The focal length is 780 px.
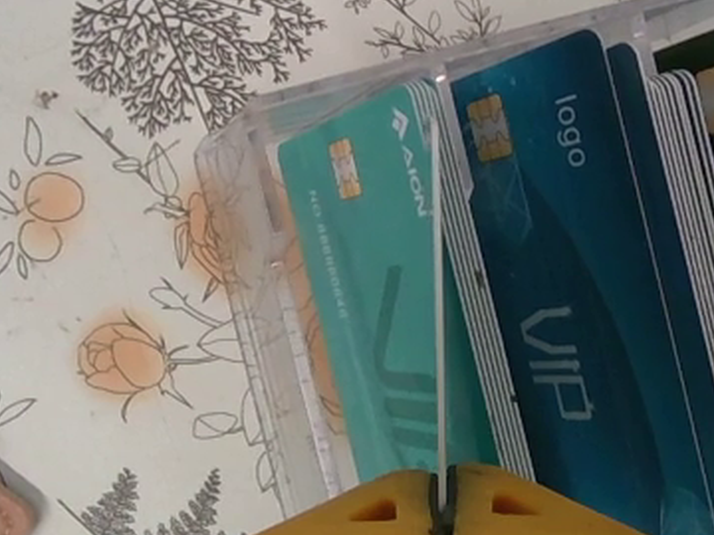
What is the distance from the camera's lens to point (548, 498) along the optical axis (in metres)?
0.083

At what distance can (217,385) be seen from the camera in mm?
182

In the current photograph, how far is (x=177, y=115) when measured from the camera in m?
0.179

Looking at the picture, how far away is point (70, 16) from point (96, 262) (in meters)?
0.055

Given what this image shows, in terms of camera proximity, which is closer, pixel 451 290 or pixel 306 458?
pixel 451 290

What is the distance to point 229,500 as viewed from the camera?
0.184 metres

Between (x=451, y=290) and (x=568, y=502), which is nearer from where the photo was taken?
(x=568, y=502)

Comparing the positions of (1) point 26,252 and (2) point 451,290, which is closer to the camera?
(2) point 451,290

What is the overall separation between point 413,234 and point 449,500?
0.186 feet

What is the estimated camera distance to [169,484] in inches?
7.23

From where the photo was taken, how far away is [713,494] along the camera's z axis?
0.118 meters

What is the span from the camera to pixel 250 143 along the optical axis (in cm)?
17.7

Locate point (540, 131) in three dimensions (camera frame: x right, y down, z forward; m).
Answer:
(0.031, -0.023, 0.127)

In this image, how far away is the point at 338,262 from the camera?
0.497 ft

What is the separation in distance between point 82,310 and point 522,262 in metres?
0.101

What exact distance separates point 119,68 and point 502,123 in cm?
9.3

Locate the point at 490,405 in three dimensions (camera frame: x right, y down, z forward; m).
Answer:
(0.022, 0.022, 0.128)
